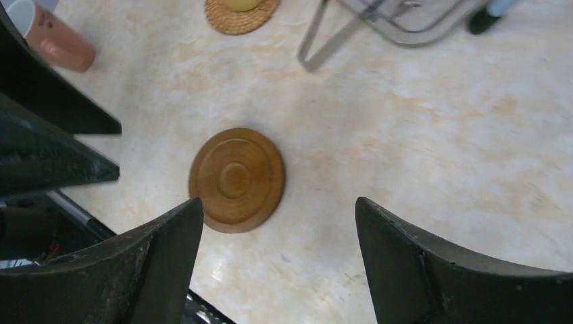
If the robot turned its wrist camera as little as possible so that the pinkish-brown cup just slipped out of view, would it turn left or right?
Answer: Right.
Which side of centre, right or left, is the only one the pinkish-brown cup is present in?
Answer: Left.
